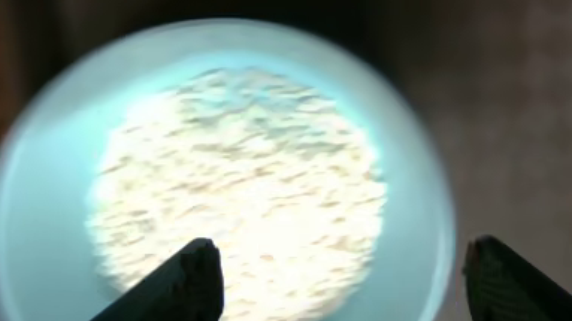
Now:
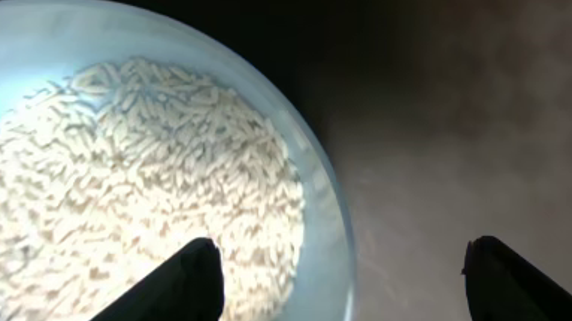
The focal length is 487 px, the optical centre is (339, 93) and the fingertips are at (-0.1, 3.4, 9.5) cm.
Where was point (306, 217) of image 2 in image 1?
[385, 212]
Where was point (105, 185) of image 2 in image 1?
[219, 173]
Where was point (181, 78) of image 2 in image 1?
[290, 87]
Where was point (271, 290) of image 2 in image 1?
[350, 272]
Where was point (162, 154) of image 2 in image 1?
[269, 150]
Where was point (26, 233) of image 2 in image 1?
[146, 209]
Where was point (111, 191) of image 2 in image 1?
[224, 178]
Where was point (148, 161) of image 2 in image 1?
[258, 155]
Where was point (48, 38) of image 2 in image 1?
[181, 51]
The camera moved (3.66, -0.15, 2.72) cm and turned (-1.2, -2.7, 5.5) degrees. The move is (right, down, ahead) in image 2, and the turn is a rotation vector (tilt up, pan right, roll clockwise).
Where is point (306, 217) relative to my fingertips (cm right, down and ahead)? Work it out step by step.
In image 1: (385, 212)
Lens distortion: small
With the camera's turn undone = (385, 212) rotated by (1.2, 2.7, -5.5) degrees = (419, 196)
Shift in x = 419 - 306 = 113 px
Pixels from centre = 419 - 339 = 80 px
Depth = (focal length * move right - pixels from centre * move ahead) / shift = (487 * 3.66 - 80 * 2.72) / 113 = (1782.42 - 217.6) / 113 = 1564.82 / 113 = 13.8 cm
Right of the camera = (x - centre x) * depth / focal length = (306 - 339) * 13.8 / 487 = -0.9 cm
Down from the camera = (y - centre y) * depth / focal length = (217 - 93) * 13.8 / 487 = 3.5 cm
Offset = (right, down, depth) - fingertips = (-0.9, 3.5, 13.8) - (-0.1, 3.4, 9.5) = (-0.8, 0.1, 4.3) cm
Between the fingers? no
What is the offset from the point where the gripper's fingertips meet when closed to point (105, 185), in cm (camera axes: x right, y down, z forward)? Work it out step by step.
In image 1: (219, 173)
Lens distortion: small
With the camera's turn undone = (219, 173) rotated by (1.2, 2.7, -5.5) degrees = (251, 172)
Shift in x = 251 - 105 = 146 px
Pixels from centre = 251 - 339 = -88 px
Depth = (focal length * move right - pixels from centre * move ahead) / shift = (487 * 3.66 - (-88) * 2.72) / 146 = (1782.42 - (-239.36)) / 146 = 2021.78 / 146 = 13.8 cm
Right of the camera = (x - centre x) * depth / focal length = (105 - 339) * 13.8 / 487 = -6.6 cm
Down from the camera = (y - centre y) * depth / focal length = (185 - 93) * 13.8 / 487 = 2.6 cm
Offset = (right, down, depth) - fingertips = (-6.6, 2.6, 13.8) - (-0.1, 3.4, 9.5) = (-6.5, -0.8, 4.3) cm
Between the fingers? no
